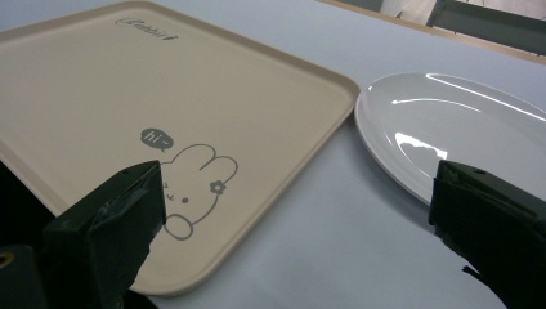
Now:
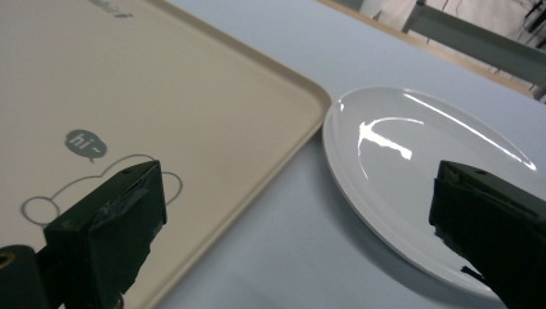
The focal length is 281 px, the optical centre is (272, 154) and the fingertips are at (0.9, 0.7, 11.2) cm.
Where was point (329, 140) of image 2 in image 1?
[361, 121]
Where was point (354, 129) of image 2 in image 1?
[384, 111]
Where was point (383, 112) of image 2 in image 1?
[411, 95]
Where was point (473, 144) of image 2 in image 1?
[504, 116]
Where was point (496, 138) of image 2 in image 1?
[528, 108]
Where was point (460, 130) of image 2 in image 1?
[489, 104]
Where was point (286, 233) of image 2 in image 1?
[329, 200]
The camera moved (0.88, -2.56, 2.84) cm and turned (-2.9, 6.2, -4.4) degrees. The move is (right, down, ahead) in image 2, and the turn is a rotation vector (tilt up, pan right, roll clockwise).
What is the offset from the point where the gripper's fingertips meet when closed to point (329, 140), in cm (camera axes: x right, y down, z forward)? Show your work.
Match in image 1: (361, 121)
Lens distortion: small
Corrected for the turn = (361, 121) rotated by (2.9, -6.2, 4.4) degrees = (332, 113)
Parallax in y = 113 - 140 = -27 px
Pixels from centre = 113 - 154 = -41 px
Depth = (focal length * move down - pixels from centre * move ahead) / parallax = (281 * (-2.56) - (-41) * 2.84) / (-27) = (-719.36 - (-116.44)) / (-27) = -602.92 / (-27) = 22.3 cm
Right of the camera = (x - centre x) * depth / focal length = (329 - 272) * 22.3 / 281 = 4.5 cm
Down from the camera = (y - centre y) * depth / focal length = (140 - 154) * 22.3 / 281 = -1.1 cm
From the fingertips = (right, down, depth) - fingertips = (4.5, -1.1, 22.3) - (0.9, 0.7, 11.2) = (3.6, -1.8, 11.1) cm
Between the fingers? no
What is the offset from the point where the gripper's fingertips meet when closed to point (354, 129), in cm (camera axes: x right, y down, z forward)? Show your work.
Match in image 1: (384, 111)
Lens distortion: small
Corrected for the turn = (384, 111) rotated by (2.9, -6.2, 4.4) degrees = (354, 106)
Parallax in y = 106 - 129 = -23 px
Pixels from centre = 106 - 154 = -48 px
Depth = (focal length * move down - pixels from centre * move ahead) / parallax = (281 * (-2.56) - (-48) * 2.84) / (-23) = (-719.36 - (-136.32)) / (-23) = -583.04 / (-23) = 25.3 cm
Right of the camera = (x - centre x) * depth / focal length = (354 - 272) * 25.3 / 281 = 7.4 cm
Down from the camera = (y - centre y) * depth / focal length = (129 - 154) * 25.3 / 281 = -2.3 cm
From the fingertips = (right, down, depth) - fingertips = (7.4, -2.3, 25.3) - (0.9, 0.7, 11.2) = (6.5, -3.0, 14.1) cm
Between the fingers? no
